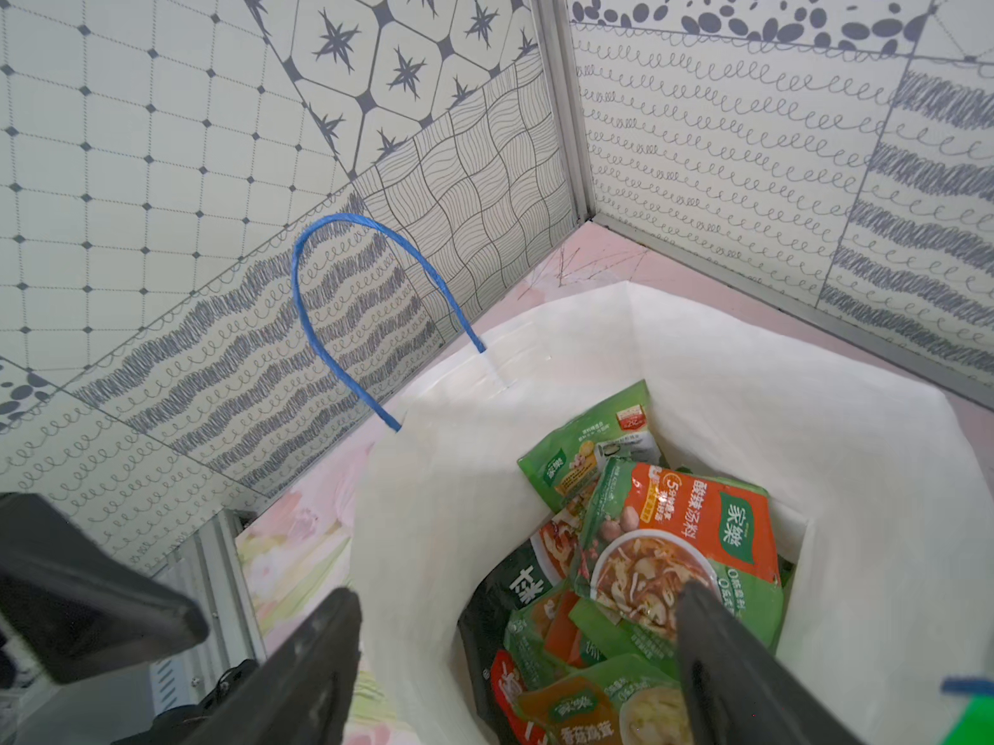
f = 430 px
Is the bag located at 865,517 to your left, gripper-wise? (Y/N)
Answer:
N
Is the gap between the fingertips and the black-banded packet located at 518,587 smaller than 200 millimetres? (Y/N)
Answer:
N
Along the tool's pointing axis, how far past the tip is the bag located at 865,517? Tell me briefly.
Answer:
120 millimetres more.
